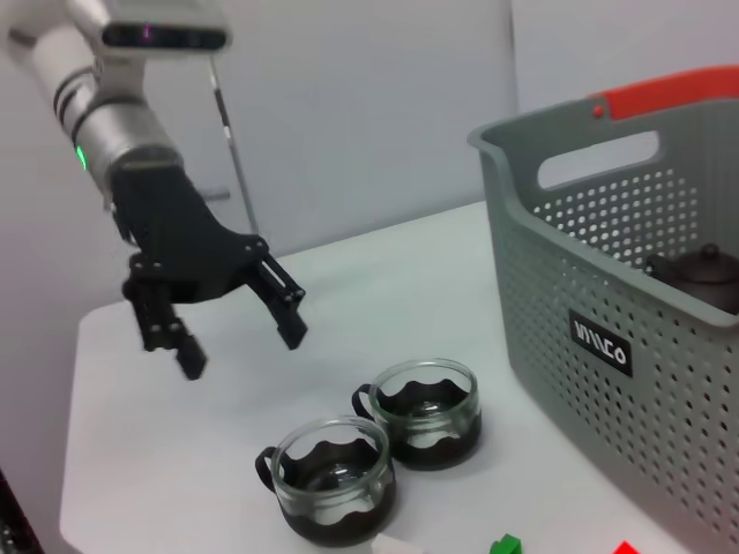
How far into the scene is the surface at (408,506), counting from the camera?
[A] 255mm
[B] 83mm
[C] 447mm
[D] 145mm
C
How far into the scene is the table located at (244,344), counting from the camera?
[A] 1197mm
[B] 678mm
B
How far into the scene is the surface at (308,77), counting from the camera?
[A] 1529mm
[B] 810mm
B
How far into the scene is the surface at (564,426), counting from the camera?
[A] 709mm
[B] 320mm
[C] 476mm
C
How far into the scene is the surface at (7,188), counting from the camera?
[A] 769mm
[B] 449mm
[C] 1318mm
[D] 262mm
A
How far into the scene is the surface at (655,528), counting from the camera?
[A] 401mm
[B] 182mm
A
